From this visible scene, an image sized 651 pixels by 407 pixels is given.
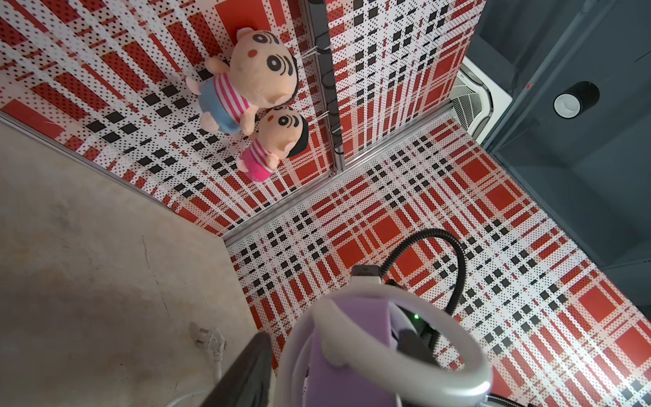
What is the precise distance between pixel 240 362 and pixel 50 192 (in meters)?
0.436

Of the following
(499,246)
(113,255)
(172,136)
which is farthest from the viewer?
(499,246)

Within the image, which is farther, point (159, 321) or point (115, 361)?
point (159, 321)

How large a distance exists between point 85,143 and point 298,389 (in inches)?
23.08

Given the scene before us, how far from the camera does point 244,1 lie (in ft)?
1.328

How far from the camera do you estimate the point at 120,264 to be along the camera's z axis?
1.320 ft

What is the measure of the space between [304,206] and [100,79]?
2.058ft

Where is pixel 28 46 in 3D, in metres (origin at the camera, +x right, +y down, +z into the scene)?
(-0.381, -0.189, 0.343)

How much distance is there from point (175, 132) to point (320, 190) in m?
0.503

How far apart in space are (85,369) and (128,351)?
5.6cm

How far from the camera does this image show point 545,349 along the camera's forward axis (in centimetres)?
70.0

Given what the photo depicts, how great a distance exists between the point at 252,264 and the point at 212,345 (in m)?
0.392

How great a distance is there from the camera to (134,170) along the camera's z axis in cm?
56.1

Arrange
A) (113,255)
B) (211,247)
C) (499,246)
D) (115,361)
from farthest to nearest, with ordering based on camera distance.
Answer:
(499,246) → (211,247) → (113,255) → (115,361)

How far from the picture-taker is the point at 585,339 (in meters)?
0.695

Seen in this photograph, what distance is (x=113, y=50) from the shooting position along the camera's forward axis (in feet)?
1.264

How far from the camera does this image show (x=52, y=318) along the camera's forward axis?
0.919 feet

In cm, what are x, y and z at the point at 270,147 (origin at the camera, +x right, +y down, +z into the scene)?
(-11.6, -11.1, 55.5)

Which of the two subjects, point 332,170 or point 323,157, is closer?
point 323,157

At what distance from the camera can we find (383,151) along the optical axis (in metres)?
0.959

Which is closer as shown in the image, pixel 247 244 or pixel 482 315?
pixel 482 315

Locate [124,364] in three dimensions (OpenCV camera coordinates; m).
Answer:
(-0.241, 0.182, 0.327)

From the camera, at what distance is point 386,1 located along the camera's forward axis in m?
0.516
